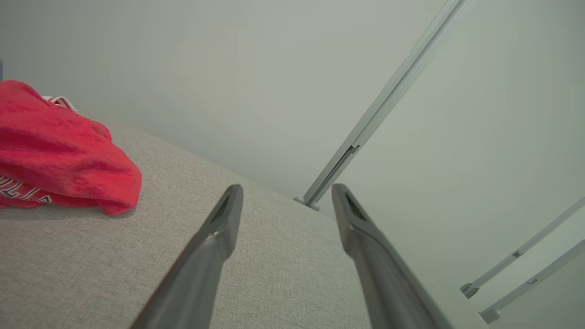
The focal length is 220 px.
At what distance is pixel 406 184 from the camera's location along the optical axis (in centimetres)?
80.8

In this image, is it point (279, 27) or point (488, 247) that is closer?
point (279, 27)

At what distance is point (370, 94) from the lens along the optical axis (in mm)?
645

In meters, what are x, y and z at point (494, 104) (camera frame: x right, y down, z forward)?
(0.648, -0.227, 0.690)

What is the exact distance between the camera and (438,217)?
0.897 m

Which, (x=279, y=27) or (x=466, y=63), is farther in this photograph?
(x=466, y=63)

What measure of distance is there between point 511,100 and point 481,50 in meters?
0.213

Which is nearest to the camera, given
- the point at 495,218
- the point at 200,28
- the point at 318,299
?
the point at 318,299

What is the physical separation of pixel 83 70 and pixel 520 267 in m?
1.896

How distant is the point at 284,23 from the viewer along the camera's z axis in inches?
21.27

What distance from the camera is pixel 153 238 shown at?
0.746 feet

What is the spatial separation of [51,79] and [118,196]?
61.9 cm

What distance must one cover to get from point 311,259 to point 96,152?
0.939 ft

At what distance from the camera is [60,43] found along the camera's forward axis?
19.88 inches

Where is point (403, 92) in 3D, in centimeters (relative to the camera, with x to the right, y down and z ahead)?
(32.7, -24.5, 65.3)

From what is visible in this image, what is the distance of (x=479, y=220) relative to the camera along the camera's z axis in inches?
36.29

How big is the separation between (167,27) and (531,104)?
1.110 metres

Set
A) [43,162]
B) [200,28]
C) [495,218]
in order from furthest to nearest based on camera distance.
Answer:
1. [495,218]
2. [200,28]
3. [43,162]

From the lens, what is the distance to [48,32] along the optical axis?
0.491m

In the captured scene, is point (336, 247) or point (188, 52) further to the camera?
point (188, 52)

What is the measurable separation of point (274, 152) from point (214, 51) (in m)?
0.315

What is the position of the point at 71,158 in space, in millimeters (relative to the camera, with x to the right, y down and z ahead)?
(-179, -14, 174)

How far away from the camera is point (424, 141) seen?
2.408 feet
